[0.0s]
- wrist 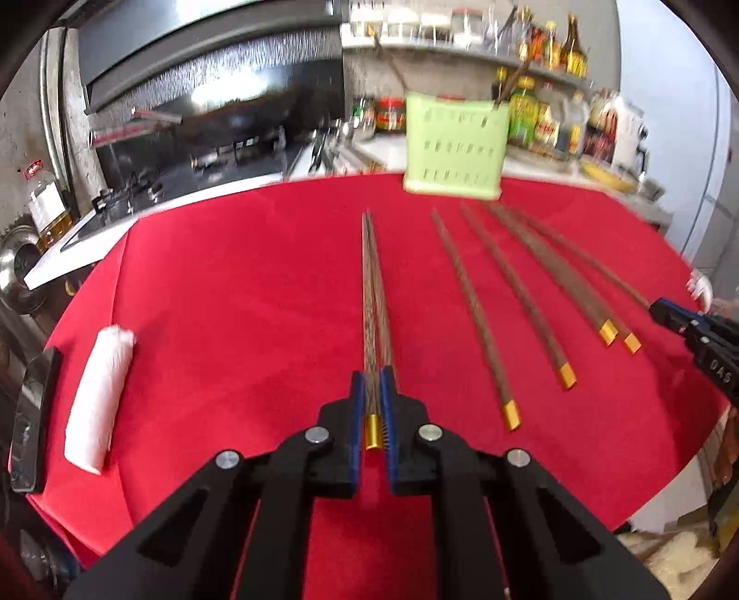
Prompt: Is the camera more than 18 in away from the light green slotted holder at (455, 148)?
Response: no

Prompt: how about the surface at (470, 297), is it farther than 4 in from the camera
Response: yes

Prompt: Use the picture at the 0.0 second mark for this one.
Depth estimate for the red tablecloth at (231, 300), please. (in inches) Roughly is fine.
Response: 9 in

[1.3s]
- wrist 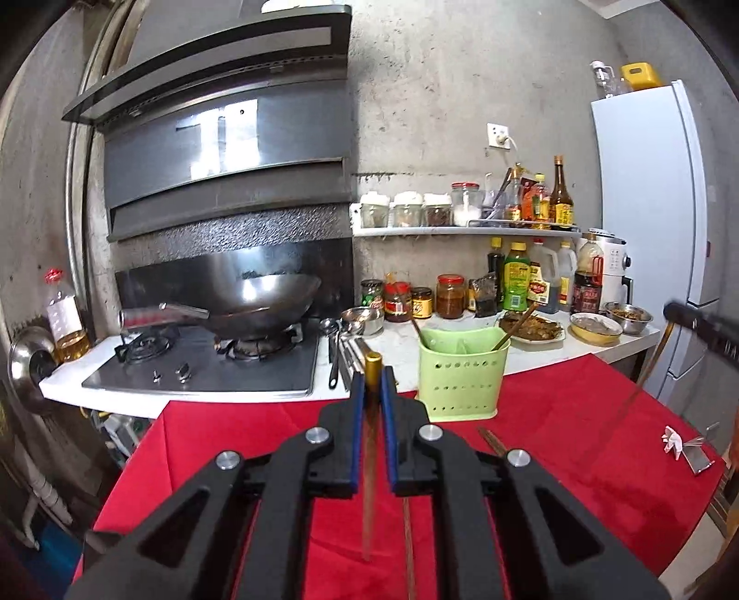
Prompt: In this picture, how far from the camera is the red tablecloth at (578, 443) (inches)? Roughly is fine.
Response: 13 in

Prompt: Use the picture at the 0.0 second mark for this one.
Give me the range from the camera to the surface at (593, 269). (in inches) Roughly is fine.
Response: 9 in

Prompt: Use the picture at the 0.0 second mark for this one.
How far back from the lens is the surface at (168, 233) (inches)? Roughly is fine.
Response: 13 in

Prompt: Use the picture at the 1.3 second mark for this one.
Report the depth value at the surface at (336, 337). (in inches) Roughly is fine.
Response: 30 in

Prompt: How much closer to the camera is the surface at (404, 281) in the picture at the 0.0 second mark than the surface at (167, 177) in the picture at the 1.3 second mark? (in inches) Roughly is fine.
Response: 17 in

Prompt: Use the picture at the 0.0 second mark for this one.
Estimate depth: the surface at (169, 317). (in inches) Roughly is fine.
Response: 8 in

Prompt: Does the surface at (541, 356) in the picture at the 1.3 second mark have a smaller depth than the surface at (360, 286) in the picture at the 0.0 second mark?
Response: no

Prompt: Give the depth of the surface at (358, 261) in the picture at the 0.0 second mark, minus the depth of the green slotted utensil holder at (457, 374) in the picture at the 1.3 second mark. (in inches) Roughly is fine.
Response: -6 in

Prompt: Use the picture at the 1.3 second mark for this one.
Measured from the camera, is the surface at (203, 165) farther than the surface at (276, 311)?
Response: yes

